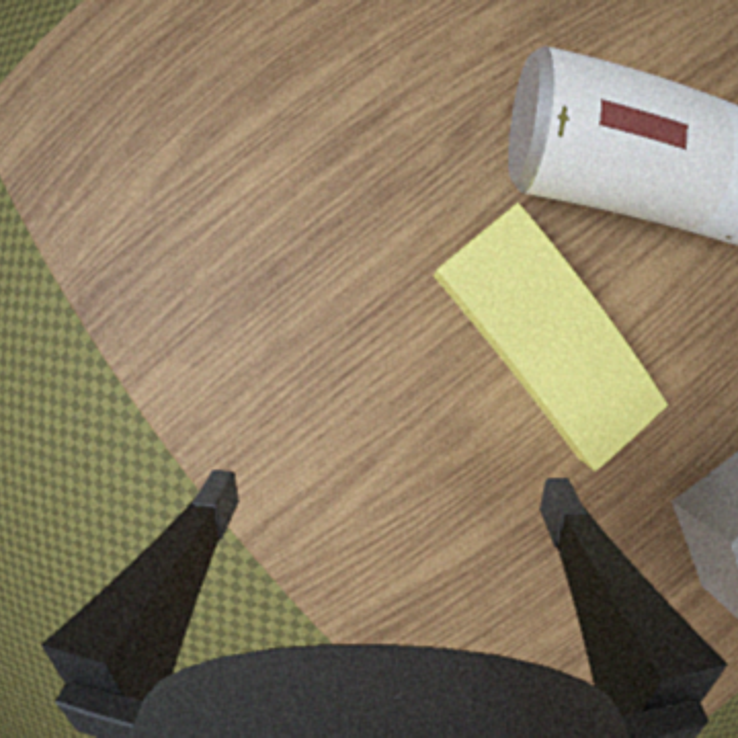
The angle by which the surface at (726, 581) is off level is 90 degrees.
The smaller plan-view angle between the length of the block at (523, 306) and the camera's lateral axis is 50 degrees.
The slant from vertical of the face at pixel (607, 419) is 90 degrees.
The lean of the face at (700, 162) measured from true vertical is 65 degrees.
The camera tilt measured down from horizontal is 84 degrees.
